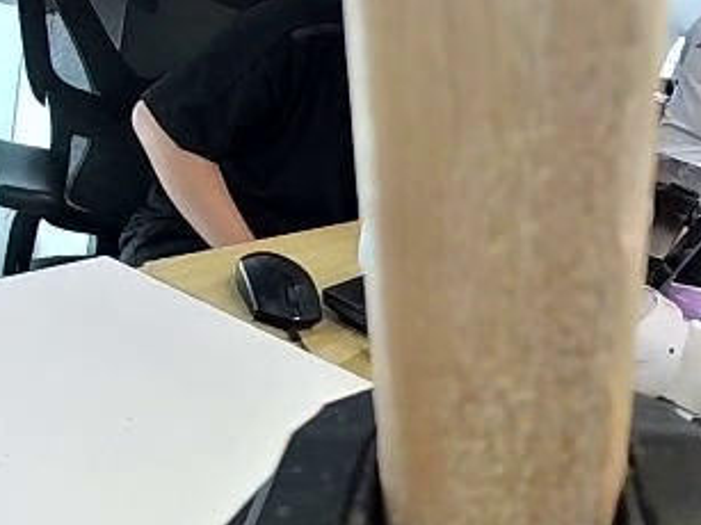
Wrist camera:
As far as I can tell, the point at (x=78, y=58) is 129.7 centimeters from the camera.
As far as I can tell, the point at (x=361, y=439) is 7.5 centimeters from the camera.
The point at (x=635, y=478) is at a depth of 6.2 centimeters.
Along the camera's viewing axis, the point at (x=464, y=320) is 6.0 centimeters out.
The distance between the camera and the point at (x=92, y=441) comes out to 37.5 centimeters.
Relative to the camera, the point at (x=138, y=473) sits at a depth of 35.9 centimeters.
